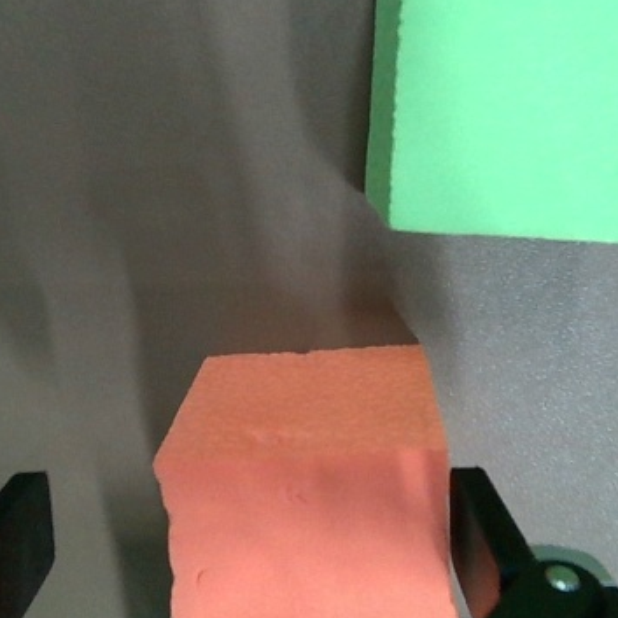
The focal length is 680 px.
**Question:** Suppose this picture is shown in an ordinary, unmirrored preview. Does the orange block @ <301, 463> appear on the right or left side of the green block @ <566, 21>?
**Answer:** left

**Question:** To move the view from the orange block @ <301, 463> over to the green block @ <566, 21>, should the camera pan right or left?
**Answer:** right

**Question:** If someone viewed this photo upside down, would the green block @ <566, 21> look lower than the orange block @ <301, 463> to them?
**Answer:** yes

